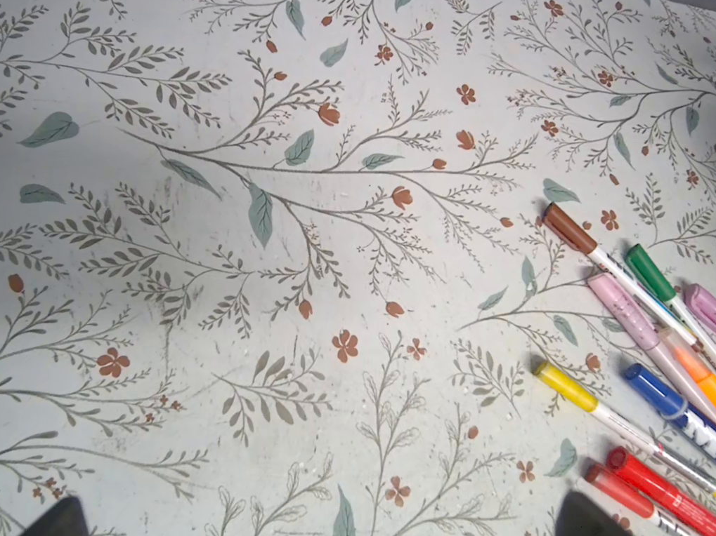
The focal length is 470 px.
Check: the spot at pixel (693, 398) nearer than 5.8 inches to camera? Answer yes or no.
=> No.
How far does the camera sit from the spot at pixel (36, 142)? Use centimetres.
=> 25.7 centimetres.
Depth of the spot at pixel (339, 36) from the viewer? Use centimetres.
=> 35.0 centimetres.
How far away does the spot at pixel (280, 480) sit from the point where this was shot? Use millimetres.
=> 251 millimetres.
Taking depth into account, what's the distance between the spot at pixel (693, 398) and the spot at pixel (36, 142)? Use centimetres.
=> 45.0 centimetres.
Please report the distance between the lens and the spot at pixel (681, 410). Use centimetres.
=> 32.7 centimetres.
